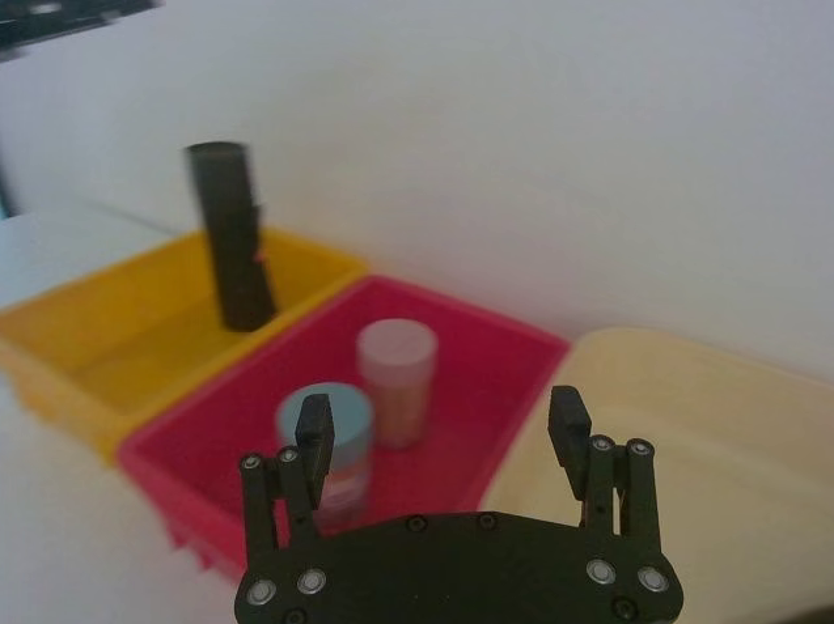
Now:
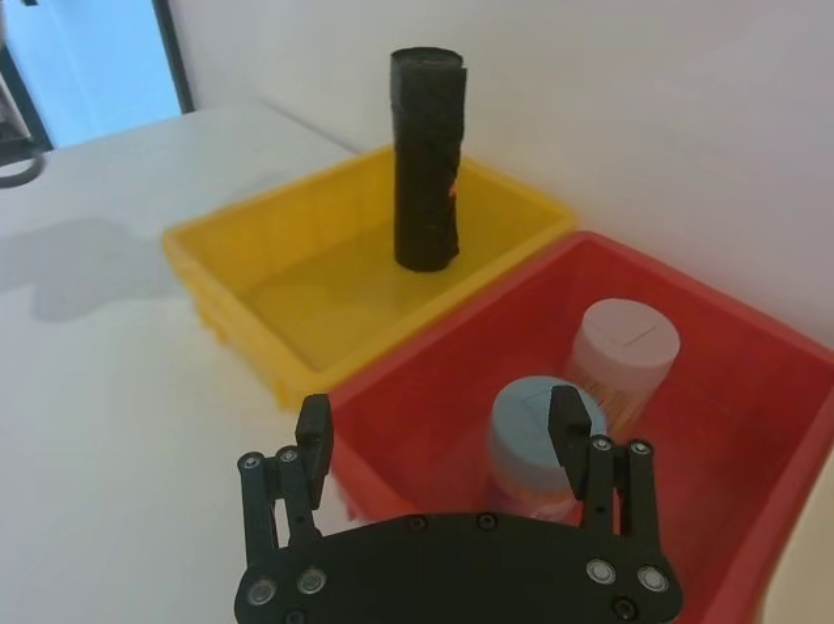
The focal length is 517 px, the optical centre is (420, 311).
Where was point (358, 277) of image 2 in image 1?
[186, 344]
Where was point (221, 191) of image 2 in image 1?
[45, 286]
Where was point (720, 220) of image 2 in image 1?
[474, 254]
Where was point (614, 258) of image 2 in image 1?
[396, 293]
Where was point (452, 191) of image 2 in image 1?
[257, 257]
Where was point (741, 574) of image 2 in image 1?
[470, 494]
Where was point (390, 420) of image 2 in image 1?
[209, 451]
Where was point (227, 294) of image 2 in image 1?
[41, 366]
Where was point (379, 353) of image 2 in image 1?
[188, 391]
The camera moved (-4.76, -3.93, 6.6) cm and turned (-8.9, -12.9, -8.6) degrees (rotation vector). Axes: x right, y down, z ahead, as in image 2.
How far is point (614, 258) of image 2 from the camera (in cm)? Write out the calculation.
Same point in image 1: (396, 293)
Lens distortion: small
Corrected for the turn = (396, 293) rotated by (8.9, 12.9, 8.6) degrees = (523, 216)
Shift in x = 523 − 614 = -91 px
Pixels from centre = 523 − 420 = 103 px
Depth = (focal length × move right − pixels from centre × move ahead) ÷ shift = (517 × (-4.76) − 103 × 6.6) ÷ (-91) = (-2460.92 − 679.8) ÷ (-91) = -3140.72 ÷ (-91) = 34.5 cm
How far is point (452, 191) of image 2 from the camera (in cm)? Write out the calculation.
Same point in image 1: (257, 257)
Lens distortion: small
Corrected for the turn = (257, 257) rotated by (8.9, 12.9, 8.6) degrees = (391, 163)
Shift in x = 391 − 452 = -61 px
Pixels from centre = 391 − 420 = -29 px
Depth = (focal length × move right − pixels from centre × move ahead) ÷ shift = (517 × (-4.76) − (-29) × 6.6) ÷ (-61) = (-2460.92 − (-191.4)) ÷ (-61) = -2269.52 ÷ (-61) = 37.2 cm
